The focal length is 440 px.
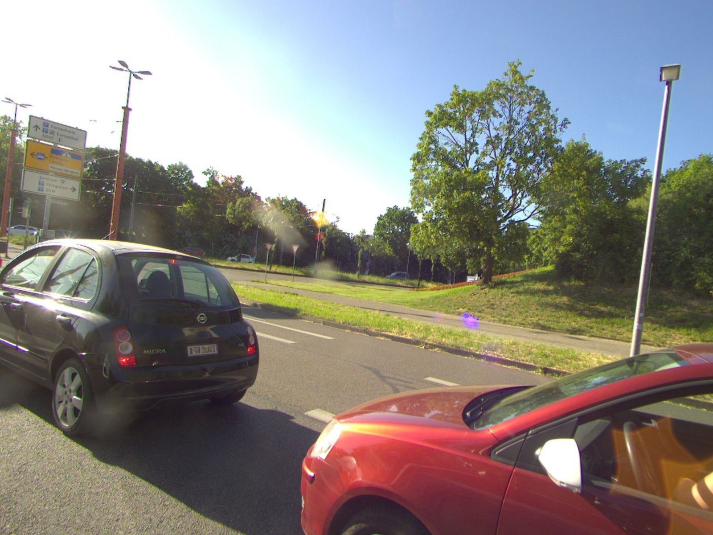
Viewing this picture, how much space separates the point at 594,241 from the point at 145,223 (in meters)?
63.3

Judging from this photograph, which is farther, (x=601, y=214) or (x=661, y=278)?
(x=601, y=214)

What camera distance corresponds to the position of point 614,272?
1927cm

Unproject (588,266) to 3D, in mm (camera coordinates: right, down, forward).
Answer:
(10891, -52, 20211)

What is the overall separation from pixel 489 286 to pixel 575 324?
758 centimetres

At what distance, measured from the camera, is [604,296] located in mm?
18576

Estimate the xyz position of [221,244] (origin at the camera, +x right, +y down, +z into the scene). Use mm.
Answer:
(-22439, -3656, 74596)

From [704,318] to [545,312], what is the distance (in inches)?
213

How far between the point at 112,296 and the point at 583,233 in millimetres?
23121

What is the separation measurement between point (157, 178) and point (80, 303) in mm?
70011

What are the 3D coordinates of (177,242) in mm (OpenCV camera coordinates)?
(-28138, -3714, 70718)

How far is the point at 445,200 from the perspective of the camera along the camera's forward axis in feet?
65.1

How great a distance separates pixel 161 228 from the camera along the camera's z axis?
233ft

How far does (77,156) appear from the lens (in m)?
21.5

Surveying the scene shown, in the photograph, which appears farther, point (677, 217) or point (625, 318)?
point (677, 217)

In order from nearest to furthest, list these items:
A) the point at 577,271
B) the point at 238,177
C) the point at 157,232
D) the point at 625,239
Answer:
the point at 625,239 < the point at 577,271 < the point at 157,232 < the point at 238,177

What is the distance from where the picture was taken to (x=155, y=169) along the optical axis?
7045 cm

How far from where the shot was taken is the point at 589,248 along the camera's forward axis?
19.7 metres

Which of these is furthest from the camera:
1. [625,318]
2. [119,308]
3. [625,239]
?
[625,239]

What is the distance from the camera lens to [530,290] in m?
21.2

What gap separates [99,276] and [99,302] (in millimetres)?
222

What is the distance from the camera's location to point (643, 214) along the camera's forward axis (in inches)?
759

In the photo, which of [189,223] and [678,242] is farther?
[189,223]
